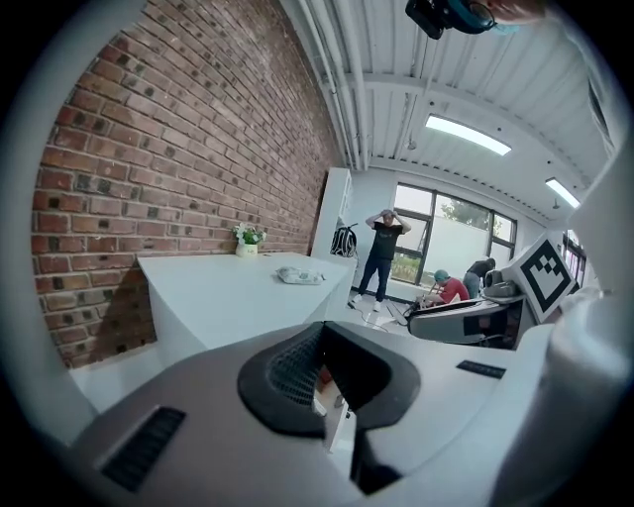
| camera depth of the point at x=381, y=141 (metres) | 2.25 |
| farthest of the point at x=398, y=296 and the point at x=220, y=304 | point at x=398, y=296 |
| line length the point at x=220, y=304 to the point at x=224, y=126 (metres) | 0.78 |
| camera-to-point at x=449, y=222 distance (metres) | 2.78 |
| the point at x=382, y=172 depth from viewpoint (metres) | 2.85 |
